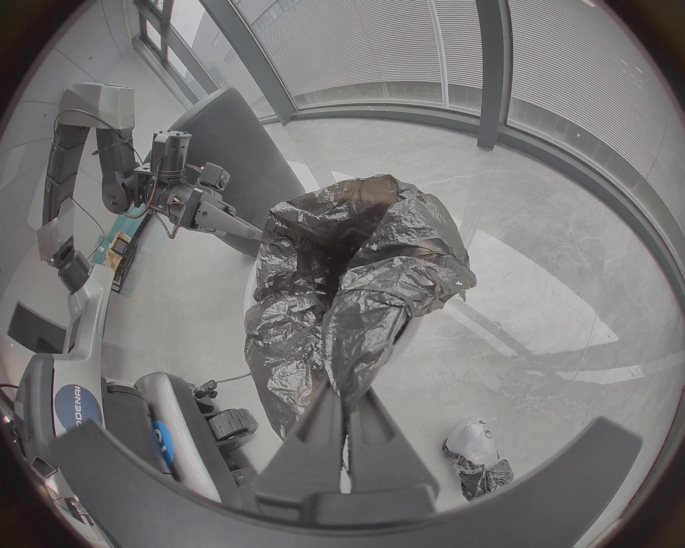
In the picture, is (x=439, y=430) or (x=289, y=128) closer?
(x=439, y=430)

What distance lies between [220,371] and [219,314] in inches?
8.37

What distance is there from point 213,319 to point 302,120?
4.737ft

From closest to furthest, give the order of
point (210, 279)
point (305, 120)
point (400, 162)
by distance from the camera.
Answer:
point (400, 162), point (210, 279), point (305, 120)

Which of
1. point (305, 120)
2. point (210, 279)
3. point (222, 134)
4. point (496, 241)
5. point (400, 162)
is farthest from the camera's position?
point (305, 120)

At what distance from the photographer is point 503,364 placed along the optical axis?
25.6 cm

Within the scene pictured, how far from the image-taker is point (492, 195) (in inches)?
15.24

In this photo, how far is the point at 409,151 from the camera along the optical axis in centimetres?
57.0

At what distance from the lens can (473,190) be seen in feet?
1.363

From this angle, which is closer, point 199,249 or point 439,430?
point 439,430

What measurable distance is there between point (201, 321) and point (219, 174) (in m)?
0.710

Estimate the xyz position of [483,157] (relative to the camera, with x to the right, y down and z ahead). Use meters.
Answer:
(0.462, -0.384, 0.445)

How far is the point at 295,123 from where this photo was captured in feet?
3.759

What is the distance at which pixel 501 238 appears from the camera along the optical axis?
340 millimetres

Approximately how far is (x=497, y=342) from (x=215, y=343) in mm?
832

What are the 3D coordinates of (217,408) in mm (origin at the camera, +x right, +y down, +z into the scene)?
(-420, 449, 467)

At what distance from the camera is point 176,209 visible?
17.7 centimetres

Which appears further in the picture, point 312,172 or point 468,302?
point 312,172

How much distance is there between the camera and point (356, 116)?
825 mm

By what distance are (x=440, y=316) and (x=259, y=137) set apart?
0.529 m

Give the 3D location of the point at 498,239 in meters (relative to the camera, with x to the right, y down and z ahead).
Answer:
(0.362, -0.082, 0.343)

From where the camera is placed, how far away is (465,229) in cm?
38.7

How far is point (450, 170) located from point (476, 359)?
1.716 feet
